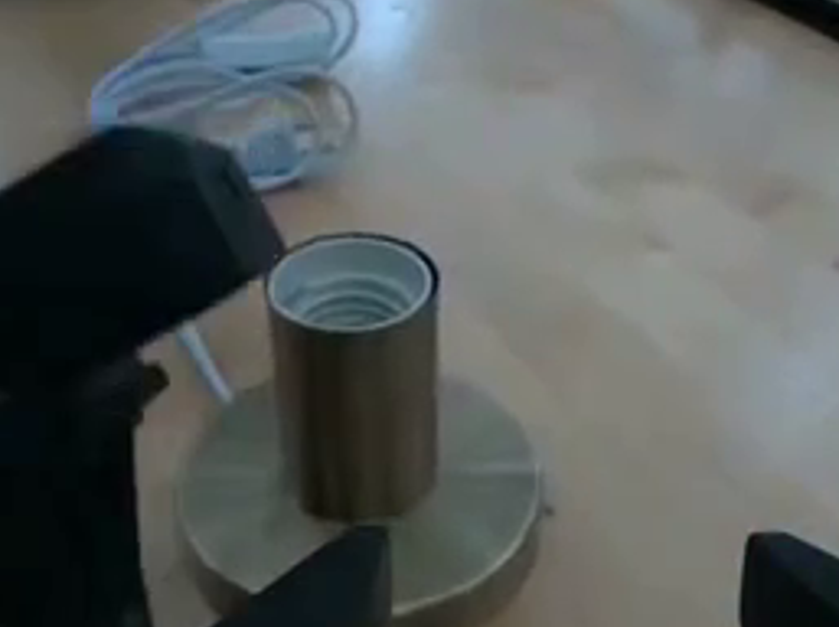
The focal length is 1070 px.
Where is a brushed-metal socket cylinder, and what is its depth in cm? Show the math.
Location: (350, 285)
Opposite edges: (275, 377), (435, 377)
Span in the image = 435 - 275 = 160 px
True span: about 3.8 cm
Depth = focal length * true span / span in the image = 1070 * 3.8 / 160 = 25.4 cm
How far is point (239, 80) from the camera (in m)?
0.487
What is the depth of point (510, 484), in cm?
29.1
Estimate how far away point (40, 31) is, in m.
0.553
